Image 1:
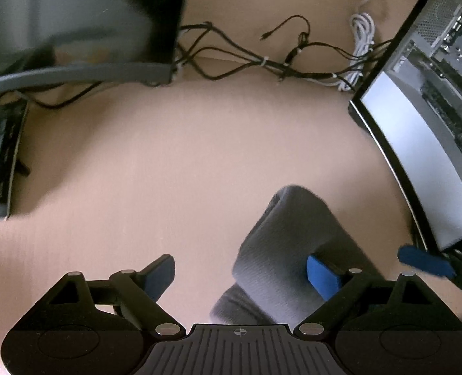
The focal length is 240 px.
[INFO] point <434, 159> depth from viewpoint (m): 0.26
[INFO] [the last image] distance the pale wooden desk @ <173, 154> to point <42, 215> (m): 0.16
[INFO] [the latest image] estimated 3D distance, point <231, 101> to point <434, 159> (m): 0.32
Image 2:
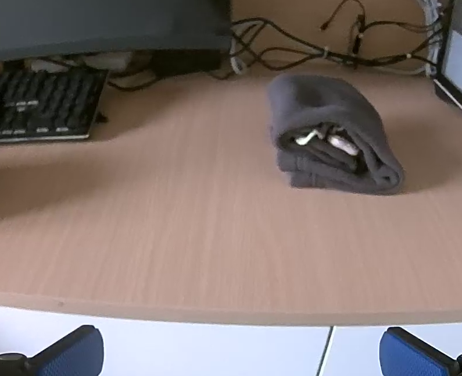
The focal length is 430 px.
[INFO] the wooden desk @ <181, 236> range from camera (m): 0.38
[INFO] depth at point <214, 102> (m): 0.61
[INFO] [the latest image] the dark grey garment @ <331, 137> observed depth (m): 0.42
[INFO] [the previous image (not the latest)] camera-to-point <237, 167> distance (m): 0.28
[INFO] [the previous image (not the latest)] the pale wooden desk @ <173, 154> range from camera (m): 0.27
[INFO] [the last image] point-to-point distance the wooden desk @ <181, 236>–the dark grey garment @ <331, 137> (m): 0.17
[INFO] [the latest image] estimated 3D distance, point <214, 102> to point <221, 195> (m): 0.22
